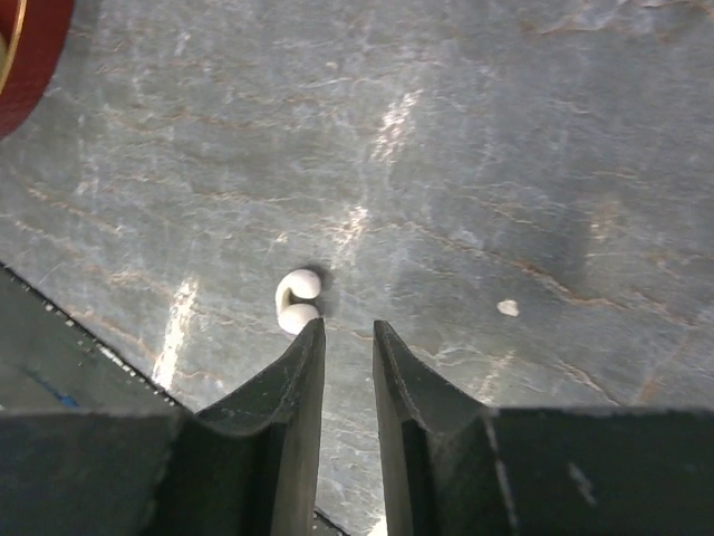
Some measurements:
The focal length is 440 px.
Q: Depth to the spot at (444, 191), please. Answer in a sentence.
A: The camera is separated from the spot at (444, 191) by 15.9 centimetres.
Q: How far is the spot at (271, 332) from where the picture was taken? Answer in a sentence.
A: The camera is separated from the spot at (271, 332) by 20.8 centimetres.
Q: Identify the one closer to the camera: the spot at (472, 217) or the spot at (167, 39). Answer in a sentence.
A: For the spot at (472, 217) versus the spot at (167, 39), closer to the camera is the spot at (472, 217).
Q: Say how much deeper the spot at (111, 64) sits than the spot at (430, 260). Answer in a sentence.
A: With the spot at (430, 260) set to zero depth, the spot at (111, 64) sits at 3.7 centimetres.
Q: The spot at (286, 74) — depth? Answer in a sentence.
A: The picture puts the spot at (286, 74) at a depth of 17.2 centimetres.
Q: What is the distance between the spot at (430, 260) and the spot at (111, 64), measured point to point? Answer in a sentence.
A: From the spot at (430, 260) to the spot at (111, 64) it is 17.7 centimetres.
